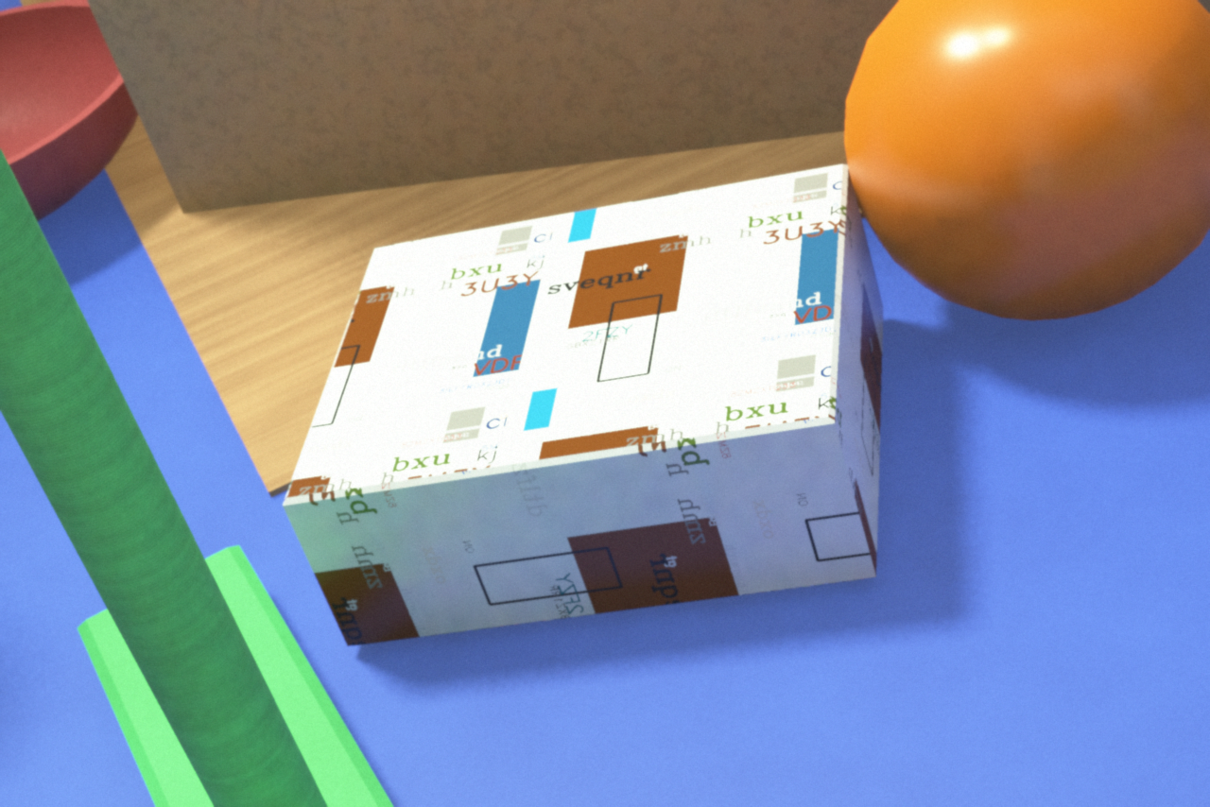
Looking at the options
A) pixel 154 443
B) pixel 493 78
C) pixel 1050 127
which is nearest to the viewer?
pixel 1050 127

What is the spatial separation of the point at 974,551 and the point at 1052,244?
51 millimetres

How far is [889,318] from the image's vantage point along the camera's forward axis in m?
0.395

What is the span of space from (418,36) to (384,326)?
0.104 m

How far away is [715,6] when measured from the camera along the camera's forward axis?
1.440 ft

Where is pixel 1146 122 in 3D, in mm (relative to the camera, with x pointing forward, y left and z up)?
(343, -84, 43)

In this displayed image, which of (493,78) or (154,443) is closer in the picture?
(154,443)

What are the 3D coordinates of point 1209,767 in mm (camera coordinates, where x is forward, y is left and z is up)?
(293, -80, -48)

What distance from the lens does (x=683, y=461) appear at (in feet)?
1.077

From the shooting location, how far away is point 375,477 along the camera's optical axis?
340 mm

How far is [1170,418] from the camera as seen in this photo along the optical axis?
1.155ft

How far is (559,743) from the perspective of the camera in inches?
13.02

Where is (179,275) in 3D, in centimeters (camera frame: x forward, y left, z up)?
(47.9, 9.2, 2.8)

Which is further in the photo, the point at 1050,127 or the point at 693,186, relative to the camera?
the point at 693,186

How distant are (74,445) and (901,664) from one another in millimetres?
128

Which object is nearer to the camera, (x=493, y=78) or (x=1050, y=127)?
(x=1050, y=127)

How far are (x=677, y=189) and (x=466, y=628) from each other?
13.0cm

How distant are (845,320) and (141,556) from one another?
126 mm

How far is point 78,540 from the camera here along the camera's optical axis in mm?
268

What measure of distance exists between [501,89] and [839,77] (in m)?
0.071

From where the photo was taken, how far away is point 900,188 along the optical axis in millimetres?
358

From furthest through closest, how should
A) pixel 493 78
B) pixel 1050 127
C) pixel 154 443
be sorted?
1. pixel 493 78
2. pixel 154 443
3. pixel 1050 127

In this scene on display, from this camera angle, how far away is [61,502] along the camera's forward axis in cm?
26.4
